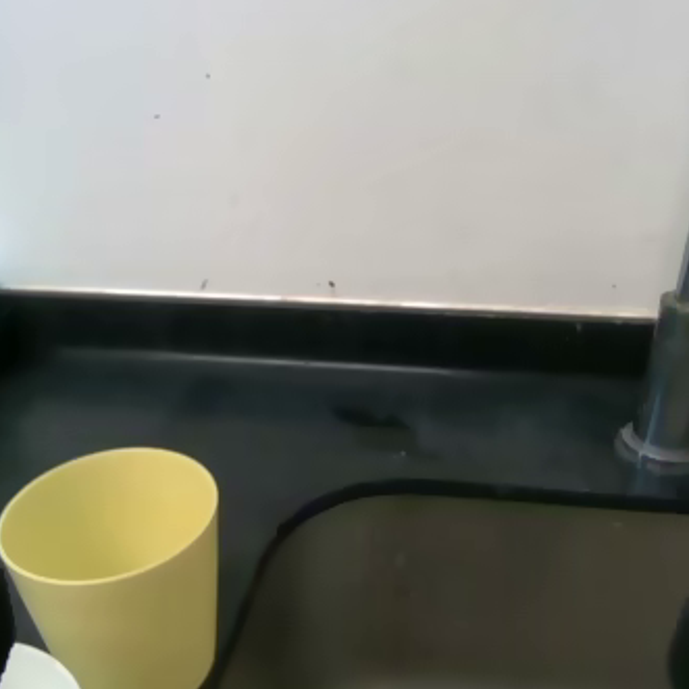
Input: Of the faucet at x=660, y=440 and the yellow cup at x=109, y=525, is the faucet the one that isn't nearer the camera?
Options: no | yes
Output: yes
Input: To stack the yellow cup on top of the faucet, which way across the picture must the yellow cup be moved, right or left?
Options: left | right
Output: right
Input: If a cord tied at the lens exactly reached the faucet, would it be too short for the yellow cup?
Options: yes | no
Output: no
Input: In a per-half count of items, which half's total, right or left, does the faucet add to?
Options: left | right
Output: right
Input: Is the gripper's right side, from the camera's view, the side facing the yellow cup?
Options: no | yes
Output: no
